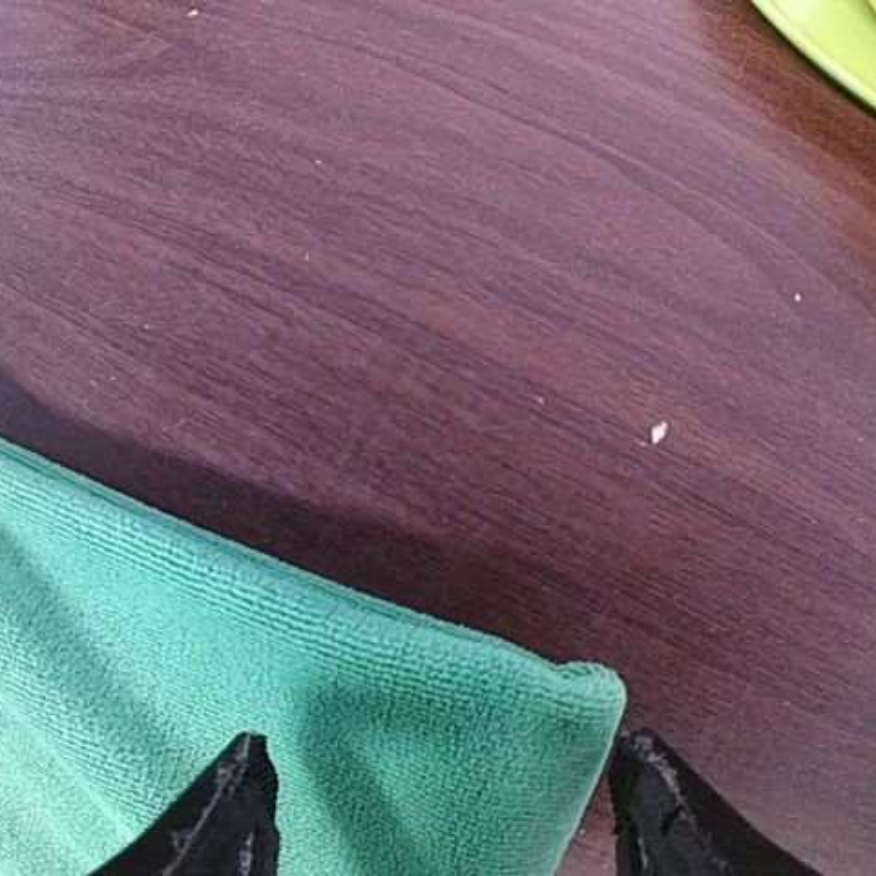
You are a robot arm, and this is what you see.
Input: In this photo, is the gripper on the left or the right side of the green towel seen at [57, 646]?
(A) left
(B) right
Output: B
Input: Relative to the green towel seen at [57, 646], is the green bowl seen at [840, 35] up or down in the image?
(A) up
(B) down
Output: A
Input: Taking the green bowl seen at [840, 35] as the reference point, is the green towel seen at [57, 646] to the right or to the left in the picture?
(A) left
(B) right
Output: A
